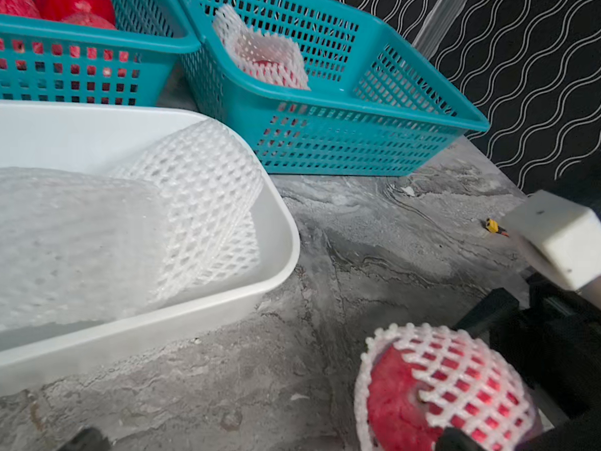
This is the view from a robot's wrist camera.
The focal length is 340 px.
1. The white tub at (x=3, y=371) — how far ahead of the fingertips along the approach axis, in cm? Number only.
4.1
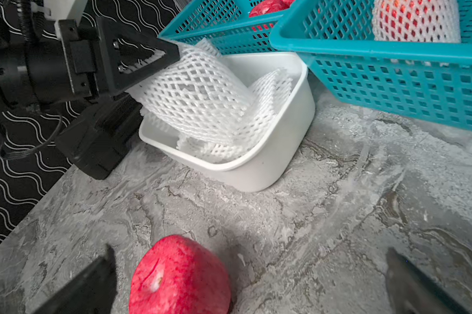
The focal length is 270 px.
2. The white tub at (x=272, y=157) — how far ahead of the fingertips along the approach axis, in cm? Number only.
16.0
